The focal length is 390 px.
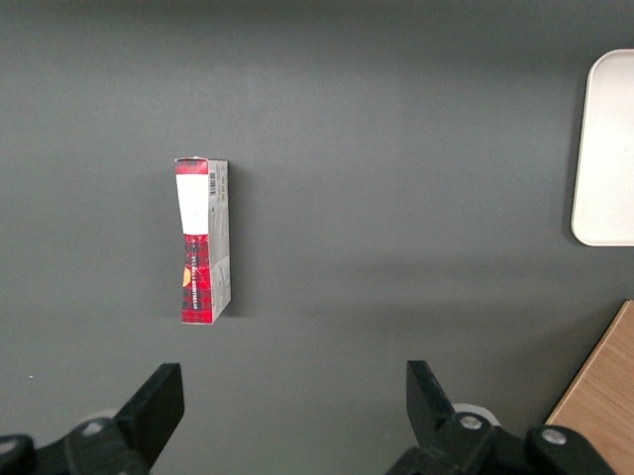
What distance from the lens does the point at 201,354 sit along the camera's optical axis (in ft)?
1.95

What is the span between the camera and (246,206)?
1.809 ft

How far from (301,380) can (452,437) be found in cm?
54.3

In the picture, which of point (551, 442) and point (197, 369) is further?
point (197, 369)

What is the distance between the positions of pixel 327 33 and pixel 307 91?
0.257ft

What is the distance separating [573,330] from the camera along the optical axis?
586 mm

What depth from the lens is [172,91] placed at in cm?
51.9

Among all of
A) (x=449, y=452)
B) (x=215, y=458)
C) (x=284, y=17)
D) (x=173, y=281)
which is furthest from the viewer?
(x=215, y=458)

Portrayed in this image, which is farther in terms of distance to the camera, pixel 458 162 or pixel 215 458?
pixel 215 458

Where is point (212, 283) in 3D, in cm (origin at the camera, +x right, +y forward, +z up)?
(-13.4, 48.1, -5.1)

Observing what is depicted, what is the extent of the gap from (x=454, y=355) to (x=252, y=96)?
48.8 centimetres

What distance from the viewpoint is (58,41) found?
0.51 metres

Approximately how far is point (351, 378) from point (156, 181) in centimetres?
41.6

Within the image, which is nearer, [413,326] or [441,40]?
[441,40]

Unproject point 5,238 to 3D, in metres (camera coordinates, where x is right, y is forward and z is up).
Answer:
(-0.422, 0.513, 0.005)

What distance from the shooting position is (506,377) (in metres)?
0.60

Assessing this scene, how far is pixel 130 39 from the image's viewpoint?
0.51m

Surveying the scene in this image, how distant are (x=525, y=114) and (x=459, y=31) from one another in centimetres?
14.5

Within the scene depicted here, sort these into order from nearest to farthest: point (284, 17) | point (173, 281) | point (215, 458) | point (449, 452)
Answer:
point (449, 452) → point (284, 17) → point (173, 281) → point (215, 458)

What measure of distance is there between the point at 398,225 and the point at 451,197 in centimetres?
8.4

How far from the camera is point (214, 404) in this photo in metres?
0.61

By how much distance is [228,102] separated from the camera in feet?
1.71

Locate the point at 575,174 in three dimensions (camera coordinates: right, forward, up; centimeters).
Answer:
(36.3, 54.3, 9.7)
